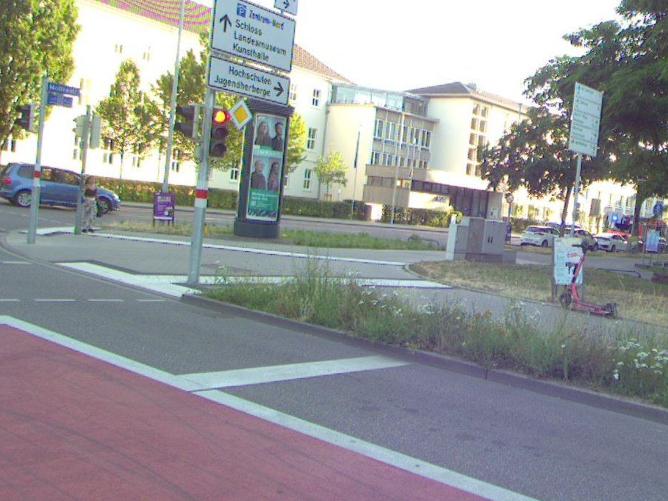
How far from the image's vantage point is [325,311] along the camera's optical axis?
1002 centimetres

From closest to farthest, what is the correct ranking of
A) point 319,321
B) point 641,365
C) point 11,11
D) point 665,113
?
point 641,365 → point 319,321 → point 665,113 → point 11,11

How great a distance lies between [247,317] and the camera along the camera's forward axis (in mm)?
10589

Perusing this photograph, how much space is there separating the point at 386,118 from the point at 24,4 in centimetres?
4078

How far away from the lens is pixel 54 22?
45.5 metres

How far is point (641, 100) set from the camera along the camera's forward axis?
17189mm

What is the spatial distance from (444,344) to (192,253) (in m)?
11.2

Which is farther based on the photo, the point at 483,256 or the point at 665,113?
the point at 483,256

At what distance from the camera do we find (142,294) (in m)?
12.1

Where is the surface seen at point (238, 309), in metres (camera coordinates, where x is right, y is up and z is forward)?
(-1.31, -0.81, 10.75)

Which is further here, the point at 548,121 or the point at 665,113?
the point at 548,121

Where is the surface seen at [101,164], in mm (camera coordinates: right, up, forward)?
(-17387, 6406, 59750)

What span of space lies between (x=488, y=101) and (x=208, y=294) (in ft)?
229

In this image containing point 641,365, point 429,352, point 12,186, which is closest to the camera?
point 641,365

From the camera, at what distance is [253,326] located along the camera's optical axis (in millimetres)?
10034

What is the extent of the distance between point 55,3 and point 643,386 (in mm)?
40631

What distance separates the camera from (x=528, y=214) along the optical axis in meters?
75.8

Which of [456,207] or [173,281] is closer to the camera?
[173,281]

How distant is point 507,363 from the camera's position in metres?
8.00

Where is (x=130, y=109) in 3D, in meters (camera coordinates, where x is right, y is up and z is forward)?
(-12.56, 8.67, 48.75)

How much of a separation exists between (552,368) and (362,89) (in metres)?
72.4

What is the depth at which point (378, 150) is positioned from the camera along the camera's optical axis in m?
75.0

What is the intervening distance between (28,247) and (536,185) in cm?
2557
